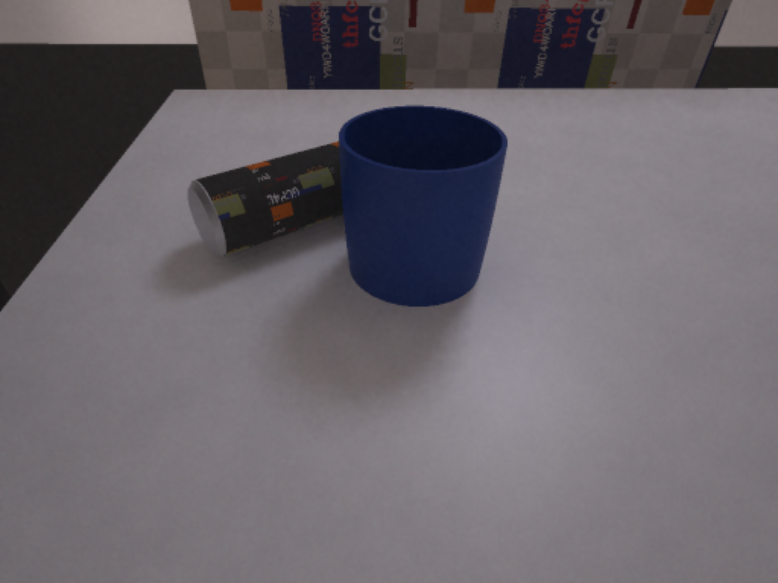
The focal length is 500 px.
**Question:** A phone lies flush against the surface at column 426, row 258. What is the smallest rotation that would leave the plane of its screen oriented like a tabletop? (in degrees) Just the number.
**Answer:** 88

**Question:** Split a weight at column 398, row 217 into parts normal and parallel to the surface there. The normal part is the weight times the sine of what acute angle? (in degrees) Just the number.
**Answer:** 1

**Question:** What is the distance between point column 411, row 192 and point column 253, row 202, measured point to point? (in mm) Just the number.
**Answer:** 119

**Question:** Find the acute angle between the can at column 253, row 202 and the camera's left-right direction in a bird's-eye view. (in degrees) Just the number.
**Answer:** 37

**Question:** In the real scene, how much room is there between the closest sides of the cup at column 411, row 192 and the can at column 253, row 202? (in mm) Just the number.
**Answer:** 19

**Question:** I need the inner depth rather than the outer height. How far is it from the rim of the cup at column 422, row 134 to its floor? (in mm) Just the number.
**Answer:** 90

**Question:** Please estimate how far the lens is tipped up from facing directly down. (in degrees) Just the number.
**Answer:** 50

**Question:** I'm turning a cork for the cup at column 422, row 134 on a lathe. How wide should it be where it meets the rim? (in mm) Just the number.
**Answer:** 90

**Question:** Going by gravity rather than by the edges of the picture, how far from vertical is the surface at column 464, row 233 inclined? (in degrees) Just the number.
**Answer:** 2

